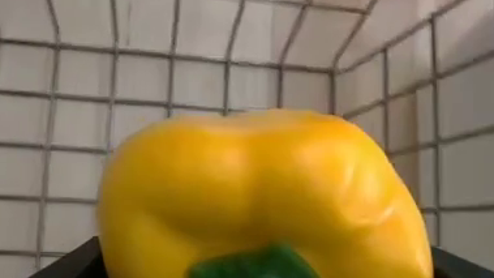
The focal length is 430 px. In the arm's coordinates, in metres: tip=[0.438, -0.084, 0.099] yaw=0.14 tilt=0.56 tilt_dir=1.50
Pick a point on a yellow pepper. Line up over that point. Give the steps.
Yellow pepper: pixel (265, 274)
Going straight down, the gripper lands at: (249, 263)
Offset right in the picture ≈ -0.002 m
Offset up in the picture ≈ -0.003 m
Picture right, in the arm's axes = (cos(yaw), sin(yaw)) = (cos(0.14), sin(0.14)) = (0.990, 0.140)
Picture up, in the arm's axes = (-sin(yaw), cos(yaw)) = (-0.140, 0.990)
Move = offset right × picture right + offset up × picture up = -0.002 × (0.990, 0.140) + (-0.003) × (-0.140, 0.990) = (-0.002, -0.003) m
Target = tip + move = (0.438, -0.084) + (-0.002, -0.003) = (0.436, -0.087) m
Distance to move = √((-0.002)² + (-0.003)²) = 0.004 m
Lined up before the move (within 0.02 m)? 0.004 < 0.02, so yes
